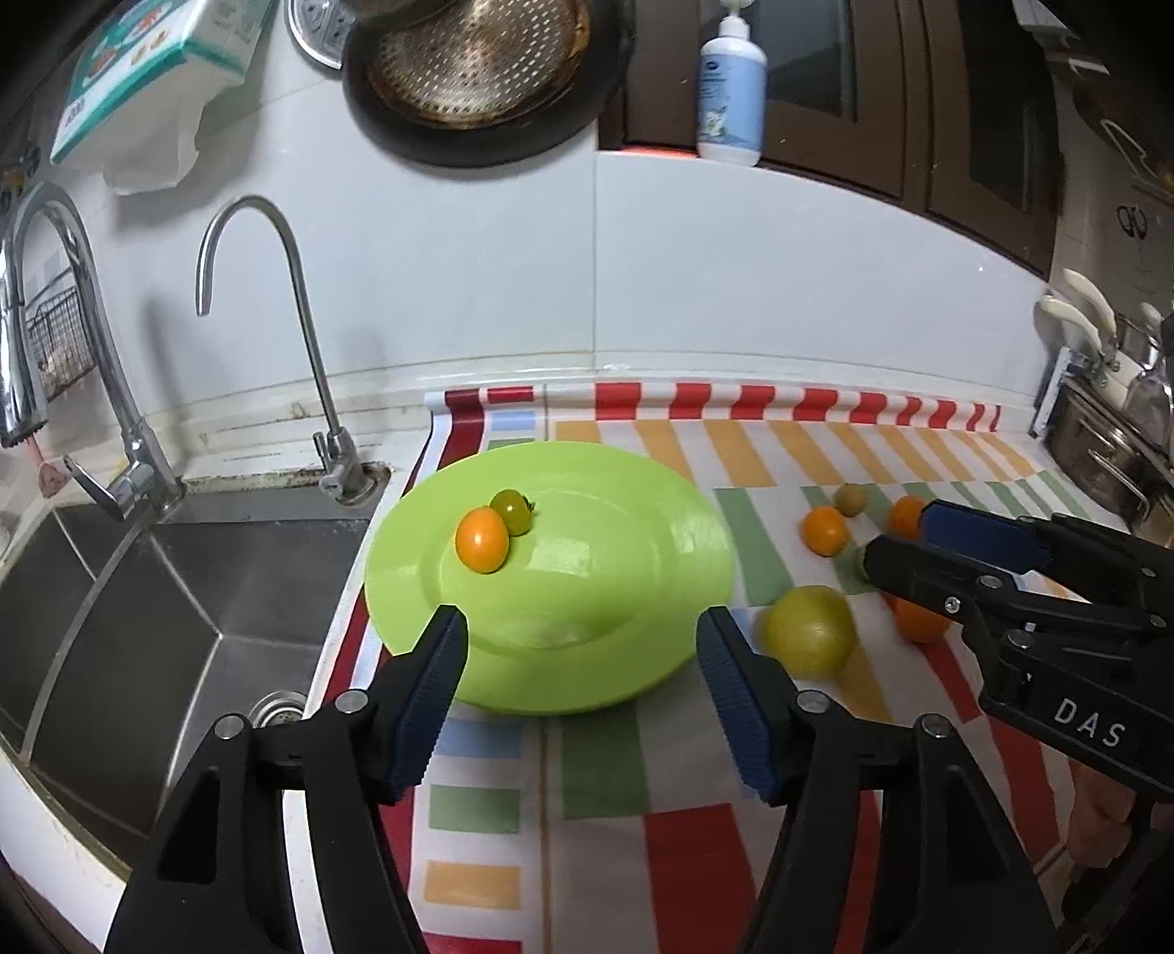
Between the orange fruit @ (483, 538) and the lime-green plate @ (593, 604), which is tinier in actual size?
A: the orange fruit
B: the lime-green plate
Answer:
A
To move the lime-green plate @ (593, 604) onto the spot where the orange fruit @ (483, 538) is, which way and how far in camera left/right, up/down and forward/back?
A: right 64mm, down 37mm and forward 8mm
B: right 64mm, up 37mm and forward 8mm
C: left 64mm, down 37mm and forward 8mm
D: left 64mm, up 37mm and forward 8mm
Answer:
D
